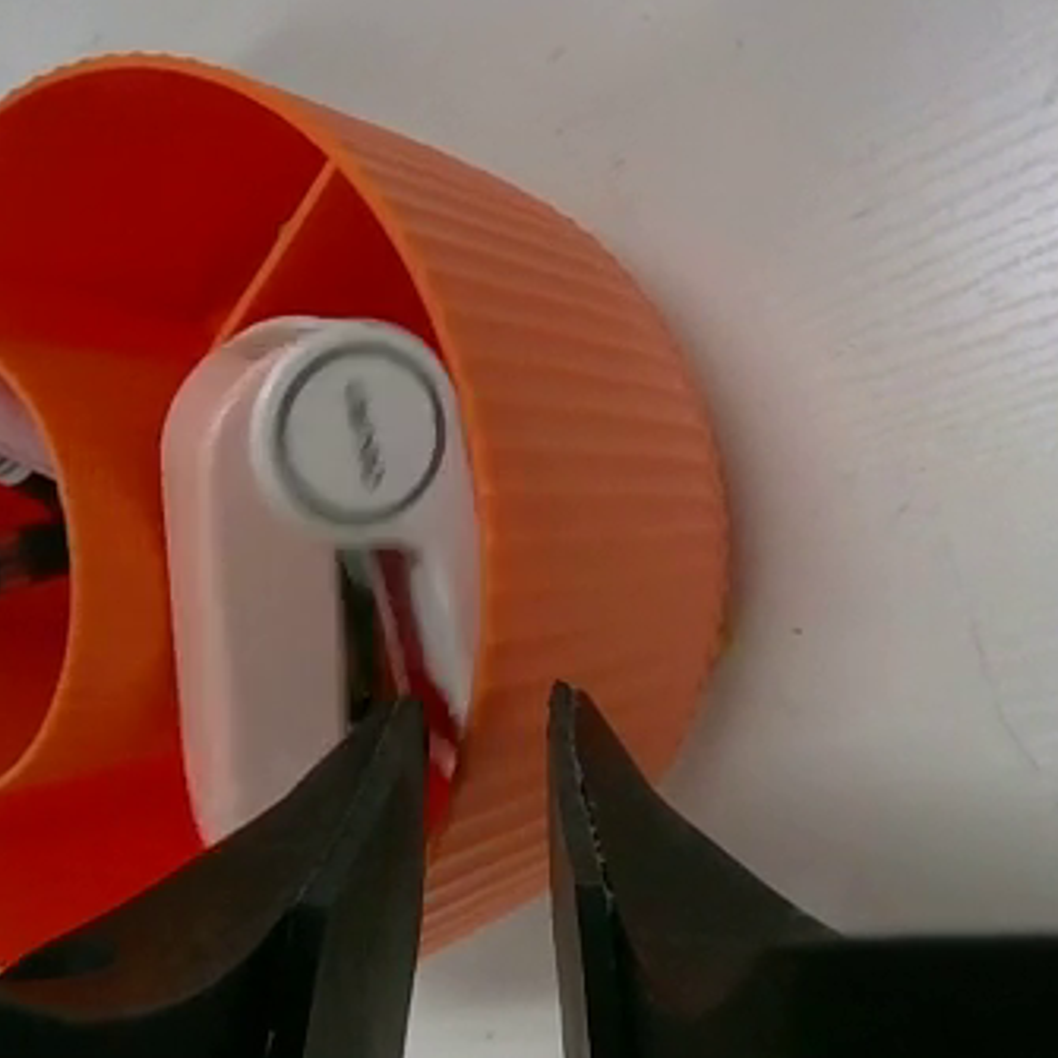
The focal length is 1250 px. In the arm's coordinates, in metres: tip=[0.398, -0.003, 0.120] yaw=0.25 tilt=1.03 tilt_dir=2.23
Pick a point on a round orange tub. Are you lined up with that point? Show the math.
Round orange tub: pixel (150, 203)
Where the gripper would land, going straight down: (496, 718)
Offset right in the image ~ -0.096 m
Offset up in the image ~ 0.088 m
Image right, in the arm's axes = (cos(yaw), sin(yaw)) = (cos(0.25), sin(0.25)) = (0.969, 0.247)
Image up, in the arm's axes = (-sin(yaw), cos(yaw)) = (-0.247, 0.969)
Move = offset right * image right + offset up * image up = -0.096 * (0.969, 0.247) + 0.088 * (-0.247, 0.969) = (-0.115, 0.062) m
Goal = tip + move = (0.398, -0.003) + (-0.115, 0.062) = (0.283, 0.059) m
Length of the move = sqrt((-0.115)**2 + 0.062**2) = 0.131 m
Lined up (within 0.02 m)? 0.131 >= 0.02, so no
